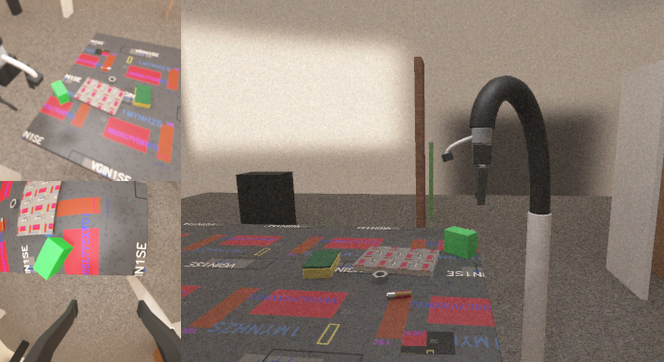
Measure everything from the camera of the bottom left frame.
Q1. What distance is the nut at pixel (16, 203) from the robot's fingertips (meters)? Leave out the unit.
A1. 0.396

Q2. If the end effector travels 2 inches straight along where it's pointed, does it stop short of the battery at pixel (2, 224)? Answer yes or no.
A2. yes

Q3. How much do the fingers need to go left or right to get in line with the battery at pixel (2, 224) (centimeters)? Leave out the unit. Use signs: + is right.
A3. -36.8

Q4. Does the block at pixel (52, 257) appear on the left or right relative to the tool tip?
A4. left

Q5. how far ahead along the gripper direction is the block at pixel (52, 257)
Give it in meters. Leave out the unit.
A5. 0.059

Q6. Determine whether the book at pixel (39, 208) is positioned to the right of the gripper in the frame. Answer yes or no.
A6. no

